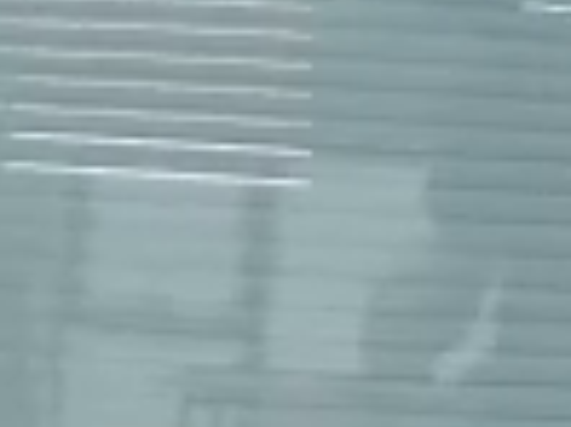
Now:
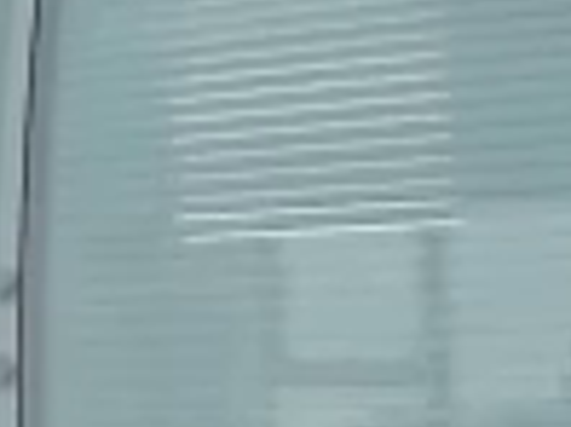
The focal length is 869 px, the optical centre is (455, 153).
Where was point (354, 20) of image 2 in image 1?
out of view
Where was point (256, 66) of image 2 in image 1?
out of view
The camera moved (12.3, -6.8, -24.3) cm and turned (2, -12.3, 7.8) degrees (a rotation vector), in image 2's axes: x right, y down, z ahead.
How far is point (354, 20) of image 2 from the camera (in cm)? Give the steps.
Match in image 1: out of view, so can't triangulate
Estimated depth ≈ 90.9 cm
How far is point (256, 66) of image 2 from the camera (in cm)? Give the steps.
Match in image 1: out of view, so can't triangulate
Estimated depth ≈ 92.0 cm
